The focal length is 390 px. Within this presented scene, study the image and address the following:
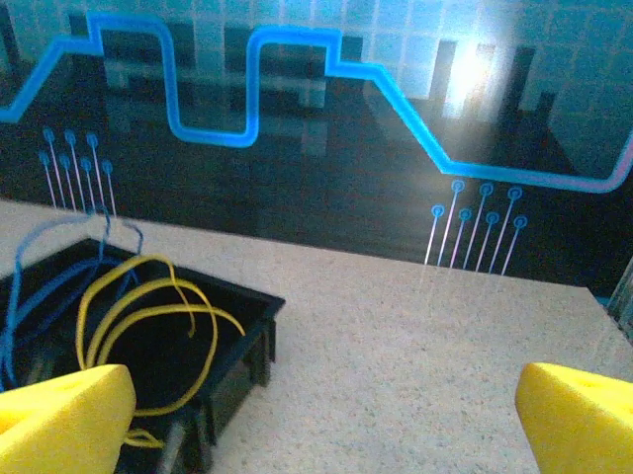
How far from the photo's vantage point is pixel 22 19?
0.517m

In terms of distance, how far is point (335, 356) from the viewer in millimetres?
395

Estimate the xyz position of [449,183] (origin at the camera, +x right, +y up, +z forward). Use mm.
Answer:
(175, 77, 515)

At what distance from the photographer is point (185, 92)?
0.523 meters

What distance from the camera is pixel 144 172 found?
0.587m

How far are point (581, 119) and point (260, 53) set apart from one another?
396mm

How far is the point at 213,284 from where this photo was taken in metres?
0.360

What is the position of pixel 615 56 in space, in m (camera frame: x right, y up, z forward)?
(0.326, 0.202, 0.420)

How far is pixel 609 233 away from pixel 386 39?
38.4 centimetres

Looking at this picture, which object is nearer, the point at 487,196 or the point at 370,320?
the point at 370,320

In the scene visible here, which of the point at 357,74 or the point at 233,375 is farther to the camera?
the point at 357,74

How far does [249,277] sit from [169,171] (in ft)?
0.705

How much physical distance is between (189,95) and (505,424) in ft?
1.738

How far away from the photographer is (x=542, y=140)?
0.471 meters

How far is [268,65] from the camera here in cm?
49.1

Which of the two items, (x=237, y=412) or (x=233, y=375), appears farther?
(x=237, y=412)

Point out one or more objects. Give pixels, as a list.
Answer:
- yellow cable (149, 312)
- blue cable (49, 287)

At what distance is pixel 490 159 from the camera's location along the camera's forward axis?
0.492 m
